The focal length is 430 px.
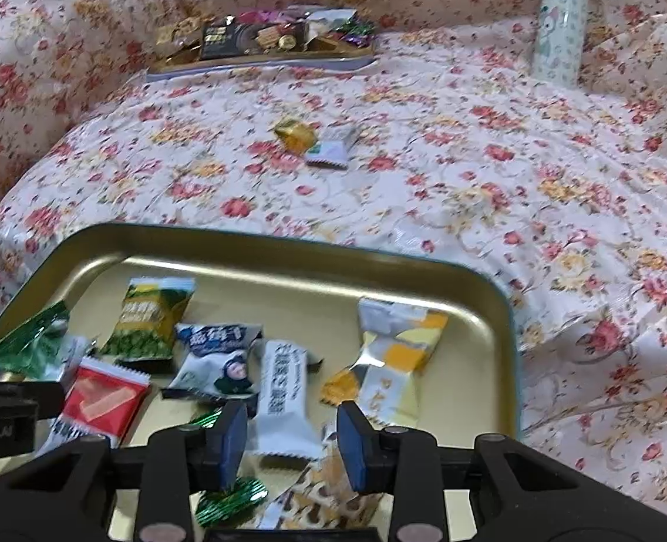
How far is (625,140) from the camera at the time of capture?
39.1 centimetres

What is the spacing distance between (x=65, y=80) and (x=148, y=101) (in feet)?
0.419

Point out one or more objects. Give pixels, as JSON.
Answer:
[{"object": "small green candy", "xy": [231, 497]}]

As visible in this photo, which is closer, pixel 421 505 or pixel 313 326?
pixel 421 505

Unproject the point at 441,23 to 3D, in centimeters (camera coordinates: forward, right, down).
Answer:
(58.4, 17.2, -38.0)

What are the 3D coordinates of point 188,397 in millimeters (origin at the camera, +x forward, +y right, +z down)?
(213, -75, 66)

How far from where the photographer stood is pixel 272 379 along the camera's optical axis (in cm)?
20.6

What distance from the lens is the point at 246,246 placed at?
0.282m

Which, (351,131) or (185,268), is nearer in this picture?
(185,268)

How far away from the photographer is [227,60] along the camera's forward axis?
1.607 feet

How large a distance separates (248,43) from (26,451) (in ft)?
1.676

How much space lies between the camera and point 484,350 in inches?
9.45

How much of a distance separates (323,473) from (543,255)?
0.670ft

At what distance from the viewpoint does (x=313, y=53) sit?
477 mm

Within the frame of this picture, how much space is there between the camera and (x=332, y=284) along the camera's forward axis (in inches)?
10.92

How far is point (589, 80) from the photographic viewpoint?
477mm

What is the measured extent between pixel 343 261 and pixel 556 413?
18.0 centimetres
